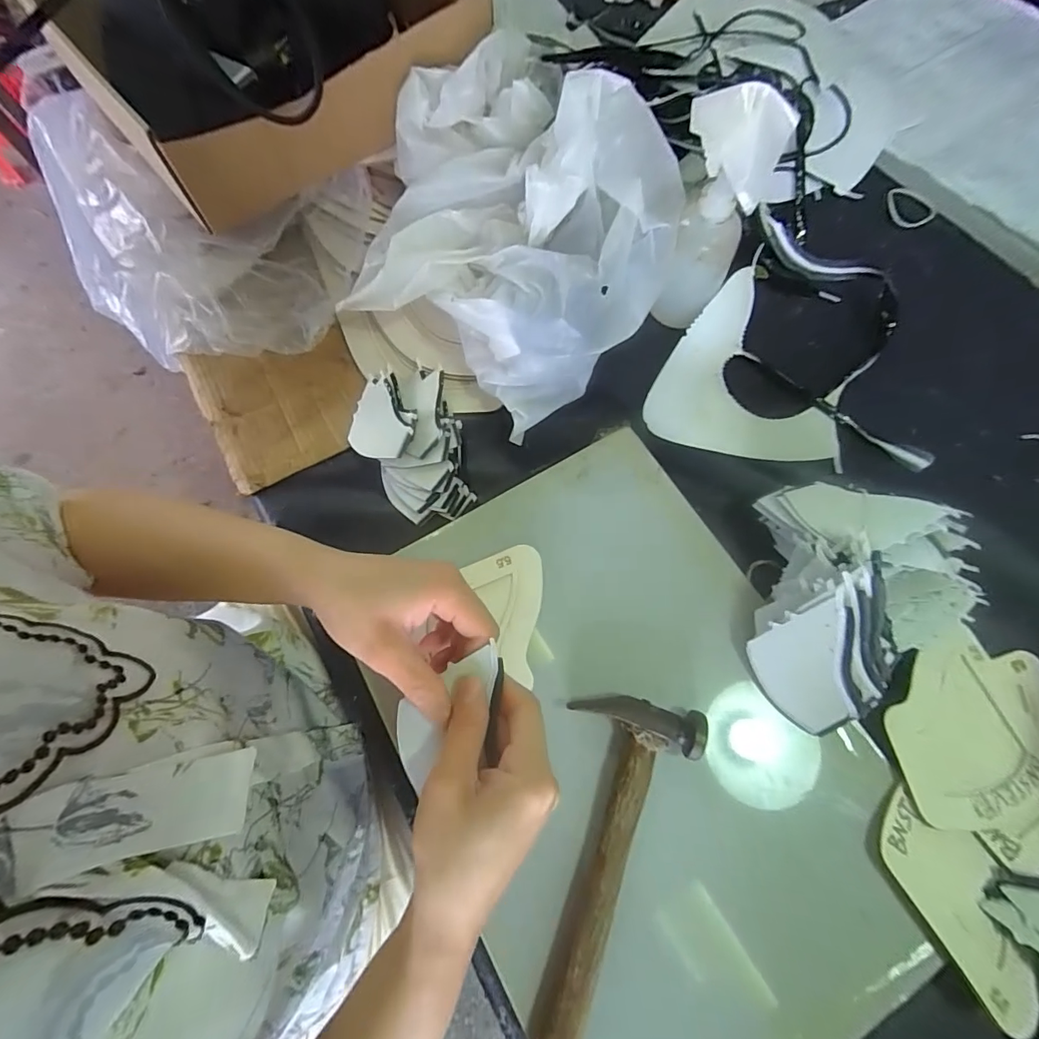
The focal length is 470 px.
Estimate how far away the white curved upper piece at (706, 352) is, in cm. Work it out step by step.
Endpoints: (642, 418), (832, 419)
Real size ≈ 17.7 cm
Apparent size = √((832 - 642)² + (419 - 418)²) = 190 px
Depth = focal length × real size / apparent size = 470 × 17.7 / 190 = 43.8 cm
